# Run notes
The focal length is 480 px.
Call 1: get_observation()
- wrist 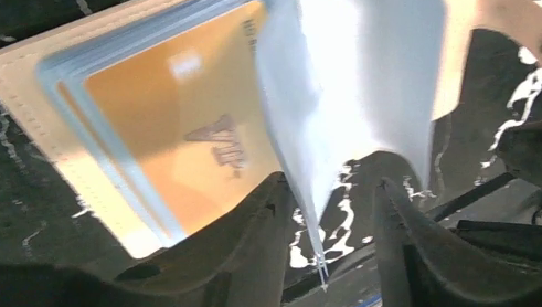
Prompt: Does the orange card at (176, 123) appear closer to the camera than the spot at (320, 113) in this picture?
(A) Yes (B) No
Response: A

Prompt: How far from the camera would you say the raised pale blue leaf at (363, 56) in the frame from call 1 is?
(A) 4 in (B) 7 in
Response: B

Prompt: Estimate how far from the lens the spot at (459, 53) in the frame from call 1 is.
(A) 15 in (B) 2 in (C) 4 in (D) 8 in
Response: D

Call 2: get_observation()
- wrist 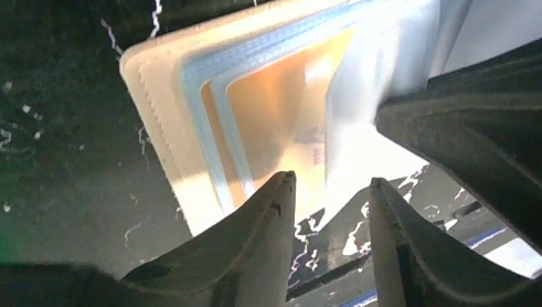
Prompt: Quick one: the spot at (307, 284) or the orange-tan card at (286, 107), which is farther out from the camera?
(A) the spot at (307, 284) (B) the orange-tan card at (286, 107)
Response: A

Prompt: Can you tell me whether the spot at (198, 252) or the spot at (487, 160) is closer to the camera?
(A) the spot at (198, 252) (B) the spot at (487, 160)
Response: A

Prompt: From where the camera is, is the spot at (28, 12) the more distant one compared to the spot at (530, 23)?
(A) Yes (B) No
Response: B

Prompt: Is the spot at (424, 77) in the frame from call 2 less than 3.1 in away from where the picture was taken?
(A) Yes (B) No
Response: B

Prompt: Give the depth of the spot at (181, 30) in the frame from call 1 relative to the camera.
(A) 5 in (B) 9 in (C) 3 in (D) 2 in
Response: A

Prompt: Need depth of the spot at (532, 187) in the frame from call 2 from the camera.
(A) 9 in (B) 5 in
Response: B

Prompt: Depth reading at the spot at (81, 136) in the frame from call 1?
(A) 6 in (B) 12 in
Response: A

